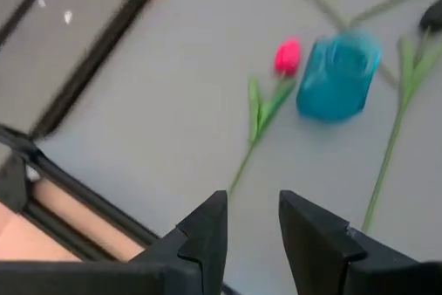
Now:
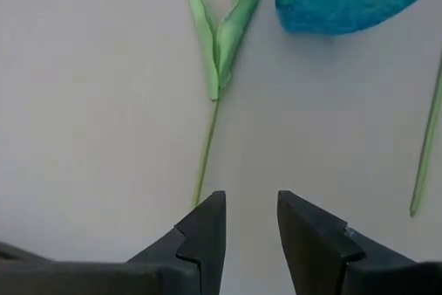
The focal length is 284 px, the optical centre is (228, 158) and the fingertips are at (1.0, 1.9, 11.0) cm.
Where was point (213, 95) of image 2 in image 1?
[251, 138]
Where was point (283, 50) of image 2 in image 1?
[297, 128]
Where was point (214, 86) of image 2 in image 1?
[253, 134]
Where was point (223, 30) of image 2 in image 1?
[265, 105]
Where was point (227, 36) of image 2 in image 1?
[267, 109]
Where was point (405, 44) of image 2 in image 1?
[368, 133]
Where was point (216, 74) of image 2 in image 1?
[256, 128]
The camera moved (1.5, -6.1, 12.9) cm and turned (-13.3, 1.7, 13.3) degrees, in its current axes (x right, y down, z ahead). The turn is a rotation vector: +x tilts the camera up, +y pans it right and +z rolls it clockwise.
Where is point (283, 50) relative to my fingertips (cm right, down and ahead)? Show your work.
Match in image 1: (297, 128)
Lens distortion: small
Corrected for the turn = (297, 128) rotated by (13.3, -1.7, -13.3) degrees = (275, 44)
Parallax in x = 275 − 283 = -8 px, too small to triangulate
Depth by eye ≈ 21.4 cm
Right of the camera = (x − centre x) × depth / focal length = (283 − 228) × 21.4 / 284 = 4.1 cm
Down from the camera = (y − centre y) × depth / focal length = (50 − 158) × 21.4 / 284 = -8.1 cm
Offset = (right, down, depth) − fingertips = (4.1, -8.1, 21.4) − (1.0, 1.9, 11.0) = (3.1, -10.0, 10.4) cm
Between the fingers? no
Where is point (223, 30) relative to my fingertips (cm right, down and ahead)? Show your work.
Match in image 1: (265, 105)
Lens distortion: small, but the shift is too small to rely on once the turn is undone
Depth by eye ≈ 20.3 cm
Right of the camera = (x − centre x) × depth / focal length = (223 − 228) × 20.3 / 284 = -0.4 cm
Down from the camera = (y − centre y) × depth / focal length = (30 − 158) × 20.3 / 284 = -9.1 cm
Offset = (right, down, depth) − fingertips = (-0.4, -9.1, 20.3) − (1.0, 1.9, 11.0) = (-1.4, -11.0, 9.3) cm
Between the fingers? no
